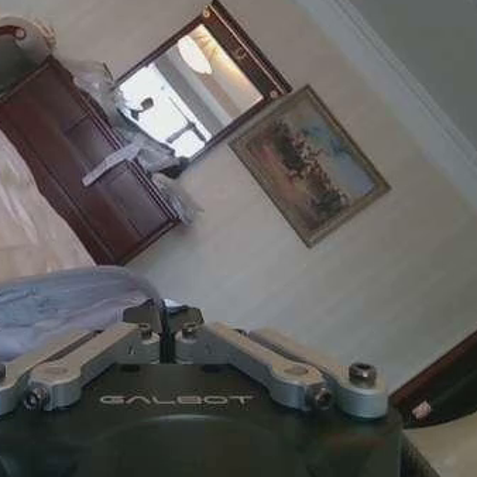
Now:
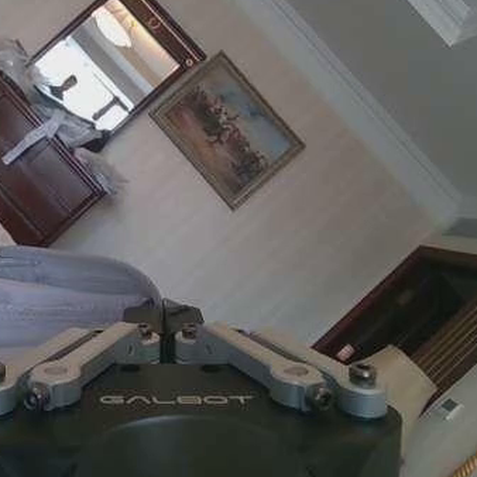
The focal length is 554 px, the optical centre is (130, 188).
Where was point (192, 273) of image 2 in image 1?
[262, 308]
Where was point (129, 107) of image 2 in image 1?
[205, 135]
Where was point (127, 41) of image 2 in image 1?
[207, 68]
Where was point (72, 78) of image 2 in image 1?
[149, 101]
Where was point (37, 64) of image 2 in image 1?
[121, 87]
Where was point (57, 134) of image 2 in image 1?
[136, 158]
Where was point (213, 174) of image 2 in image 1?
[291, 209]
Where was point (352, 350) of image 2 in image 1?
[429, 409]
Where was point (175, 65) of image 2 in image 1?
[259, 96]
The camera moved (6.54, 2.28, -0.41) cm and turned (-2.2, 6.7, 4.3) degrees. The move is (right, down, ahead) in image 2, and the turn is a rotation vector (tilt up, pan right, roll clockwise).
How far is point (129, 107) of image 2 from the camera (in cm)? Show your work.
Same point in image 1: (205, 135)
Lens distortion: small
Without the rotation = (205, 135) rotated by (2.2, -6.7, -4.3) degrees = (135, 111)
Parallax in x = 135 - 129 = 6 px, too small to triangulate
Depth by eye ≈ 344.7 cm
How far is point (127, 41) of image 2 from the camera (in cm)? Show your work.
Same point in image 1: (207, 68)
Lens distortion: small
Without the rotation = (207, 68) rotated by (2.2, -6.7, -4.3) degrees = (132, 44)
Parallax in x = 132 - 127 = 5 px, too small to triangulate
Depth by eye ≈ 344.8 cm
